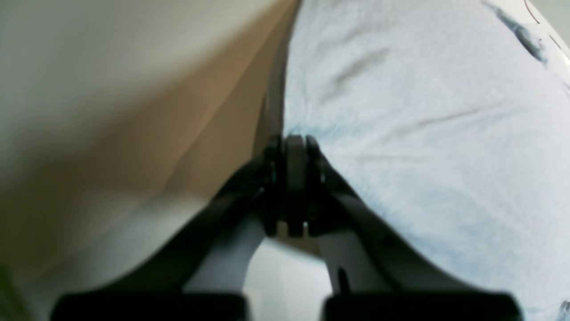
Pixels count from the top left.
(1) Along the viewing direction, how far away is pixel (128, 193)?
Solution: 16.1 cm
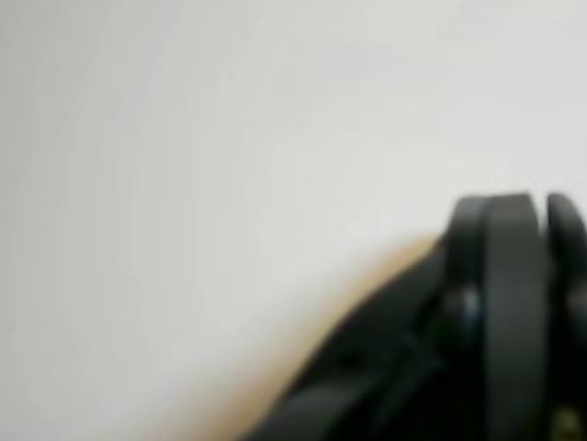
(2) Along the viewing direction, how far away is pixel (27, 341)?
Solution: 14.5 cm
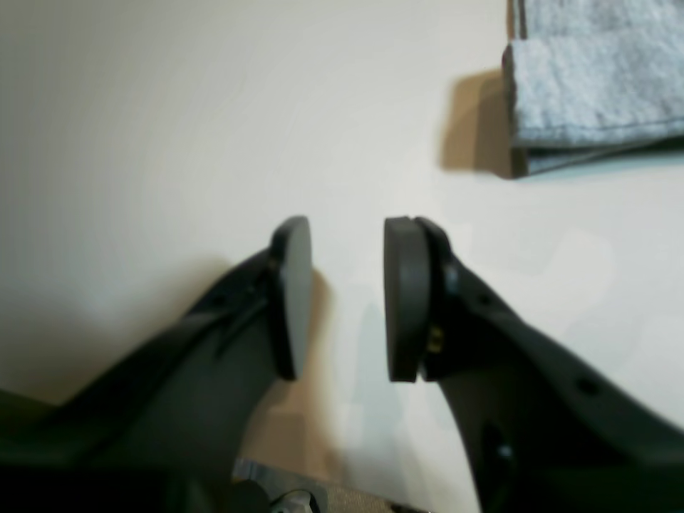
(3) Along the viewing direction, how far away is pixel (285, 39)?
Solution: 21.0 cm
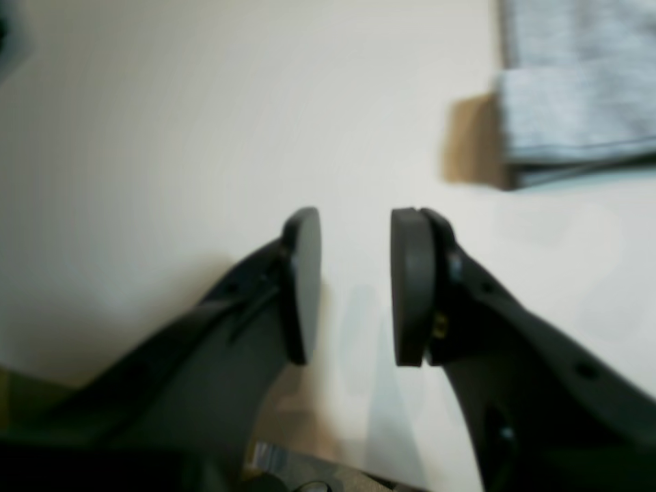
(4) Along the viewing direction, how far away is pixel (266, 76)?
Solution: 23.5 cm
